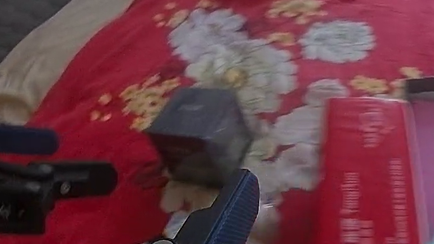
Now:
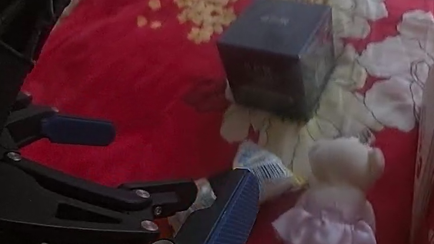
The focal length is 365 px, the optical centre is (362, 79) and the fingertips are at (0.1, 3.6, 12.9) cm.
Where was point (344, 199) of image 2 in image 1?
out of view
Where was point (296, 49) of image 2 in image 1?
[205, 131]
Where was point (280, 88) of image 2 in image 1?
[201, 165]
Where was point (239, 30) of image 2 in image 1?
[164, 120]
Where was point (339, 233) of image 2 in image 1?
out of view
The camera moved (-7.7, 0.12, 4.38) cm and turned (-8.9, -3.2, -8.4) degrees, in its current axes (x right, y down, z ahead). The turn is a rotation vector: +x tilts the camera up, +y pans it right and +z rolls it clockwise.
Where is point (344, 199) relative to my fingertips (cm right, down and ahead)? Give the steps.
Same point in image 1: out of view, so can't triangulate
Estimated depth ≈ 22.4 cm
Right of the camera ≈ -1.2 cm
Down from the camera ≈ 7.6 cm
From the fingertips = (right, down, depth) - fingertips = (-1.2, 7.6, 22.4) - (0.1, 3.6, 12.9) = (-1.3, 4.0, 9.5) cm
Is that point where the fingertips would close? no
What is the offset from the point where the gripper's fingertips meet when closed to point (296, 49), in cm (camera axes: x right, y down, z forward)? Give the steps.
Same point in image 1: (205, 131)
Lens distortion: too large to triangulate
Estimated depth ≈ 26.5 cm
Right of the camera ≈ -4.9 cm
Down from the camera ≈ -2.3 cm
From the fingertips = (right, down, depth) - fingertips = (-4.9, -2.3, 26.5) - (0.1, 3.6, 12.9) = (-5.0, -5.9, 13.6) cm
Is that point where the fingertips would close? no
